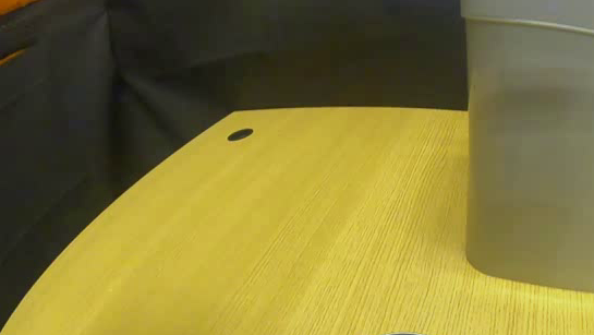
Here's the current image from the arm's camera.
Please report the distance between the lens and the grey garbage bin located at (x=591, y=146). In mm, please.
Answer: approximately 147 mm
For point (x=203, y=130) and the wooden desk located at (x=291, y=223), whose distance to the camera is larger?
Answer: point (x=203, y=130)
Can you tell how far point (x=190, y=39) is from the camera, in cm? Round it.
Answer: approximately 76 cm
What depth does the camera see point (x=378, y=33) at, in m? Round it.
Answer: approximately 0.57 m
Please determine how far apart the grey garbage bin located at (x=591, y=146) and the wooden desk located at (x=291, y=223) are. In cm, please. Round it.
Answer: approximately 30 cm
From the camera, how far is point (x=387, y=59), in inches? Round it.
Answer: approximately 23 in
